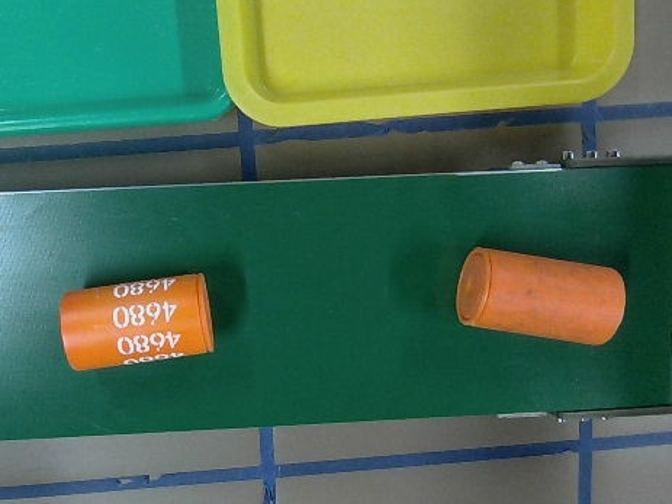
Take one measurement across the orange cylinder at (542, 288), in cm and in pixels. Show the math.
True size ≈ 4.4 cm
Endpoints: (535, 334), (547, 258)
Apparent size = √((547 − 535)² + (334 − 258)²) = 77 px
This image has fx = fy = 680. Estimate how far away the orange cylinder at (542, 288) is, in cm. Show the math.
Distance = focal length × true size ÷ apparent size = 680 × 4.4 ÷ 77 = 38.9 cm
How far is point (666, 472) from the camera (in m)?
0.512
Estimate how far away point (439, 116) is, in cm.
46.0
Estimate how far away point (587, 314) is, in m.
0.383
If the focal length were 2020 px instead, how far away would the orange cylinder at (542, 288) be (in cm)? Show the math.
Distance = focal length × true size ÷ apparent size = 2020 × 4.4 ÷ 77 = 115.4 cm
